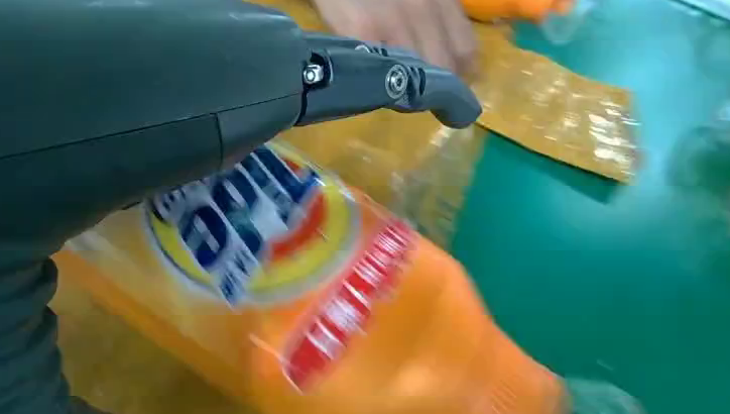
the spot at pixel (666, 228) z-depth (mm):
234
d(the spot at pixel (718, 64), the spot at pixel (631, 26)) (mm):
71
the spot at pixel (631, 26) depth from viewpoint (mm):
361
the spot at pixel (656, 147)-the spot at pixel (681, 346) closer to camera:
spot at pixel (681, 346)
